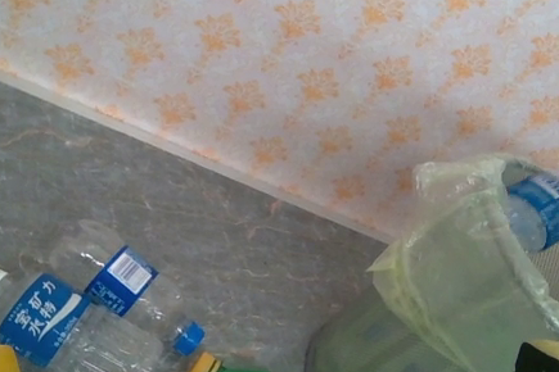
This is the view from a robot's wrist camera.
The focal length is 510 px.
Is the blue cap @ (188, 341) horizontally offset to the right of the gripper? No
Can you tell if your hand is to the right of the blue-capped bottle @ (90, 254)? Yes
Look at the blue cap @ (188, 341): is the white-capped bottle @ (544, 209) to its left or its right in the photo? right
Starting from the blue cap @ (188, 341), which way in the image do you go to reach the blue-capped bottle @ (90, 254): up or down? up
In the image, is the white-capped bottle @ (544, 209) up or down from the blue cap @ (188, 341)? up
